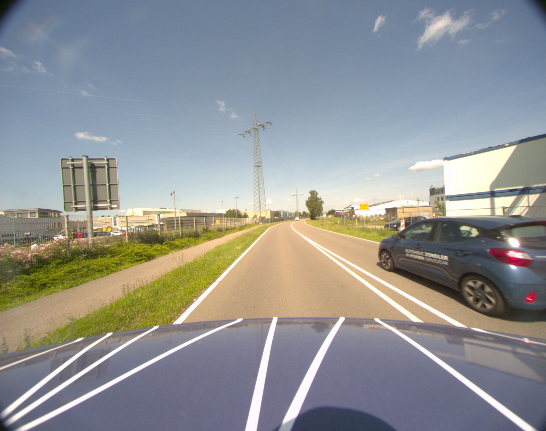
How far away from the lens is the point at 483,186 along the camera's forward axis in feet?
39.6

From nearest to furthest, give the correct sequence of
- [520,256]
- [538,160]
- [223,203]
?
[520,256], [538,160], [223,203]

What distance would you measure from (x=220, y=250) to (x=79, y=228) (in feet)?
17.4

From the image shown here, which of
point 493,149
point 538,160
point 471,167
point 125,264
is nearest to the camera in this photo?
point 125,264

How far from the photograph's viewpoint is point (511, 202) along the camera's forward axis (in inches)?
437

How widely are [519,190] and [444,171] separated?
375cm

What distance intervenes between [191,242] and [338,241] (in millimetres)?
9946

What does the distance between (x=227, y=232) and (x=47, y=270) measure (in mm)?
18371

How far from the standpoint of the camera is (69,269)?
609 cm

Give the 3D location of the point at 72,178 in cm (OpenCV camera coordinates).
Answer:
(-858, -157, 862)

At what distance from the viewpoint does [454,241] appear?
3.44 m

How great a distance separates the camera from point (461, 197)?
44.3 feet

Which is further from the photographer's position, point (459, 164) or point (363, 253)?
point (459, 164)

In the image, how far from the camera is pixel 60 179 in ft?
28.0

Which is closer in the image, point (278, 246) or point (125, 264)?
point (125, 264)

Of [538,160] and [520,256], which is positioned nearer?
[520,256]

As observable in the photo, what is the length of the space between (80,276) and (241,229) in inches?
1016

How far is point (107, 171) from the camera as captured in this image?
29.0 ft

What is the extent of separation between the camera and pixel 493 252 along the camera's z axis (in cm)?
317

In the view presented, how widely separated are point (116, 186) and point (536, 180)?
20.9 m

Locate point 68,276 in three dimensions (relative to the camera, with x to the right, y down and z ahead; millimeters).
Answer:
(-5942, 1787, 5804)

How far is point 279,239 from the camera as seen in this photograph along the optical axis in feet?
48.8

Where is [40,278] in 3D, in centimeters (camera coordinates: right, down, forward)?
(-632, 171, 544)
